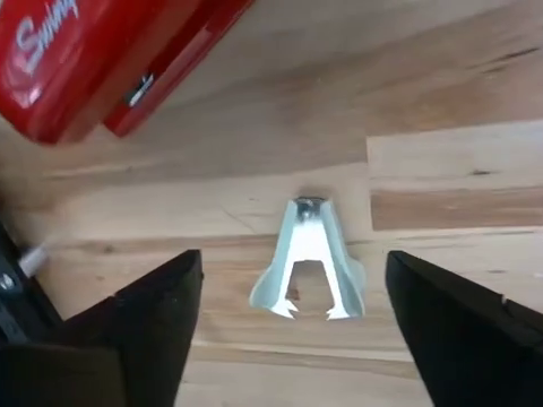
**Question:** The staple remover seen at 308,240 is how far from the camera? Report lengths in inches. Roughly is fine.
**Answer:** 6 inches

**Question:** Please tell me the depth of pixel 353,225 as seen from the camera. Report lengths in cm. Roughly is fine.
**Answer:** 17 centimetres

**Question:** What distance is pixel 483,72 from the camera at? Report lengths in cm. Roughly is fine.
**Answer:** 12 centimetres

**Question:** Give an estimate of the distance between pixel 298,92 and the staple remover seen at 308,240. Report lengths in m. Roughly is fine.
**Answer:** 0.06 metres

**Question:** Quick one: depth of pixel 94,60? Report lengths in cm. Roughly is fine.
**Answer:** 9 centimetres

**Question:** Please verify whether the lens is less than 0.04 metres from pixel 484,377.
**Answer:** no

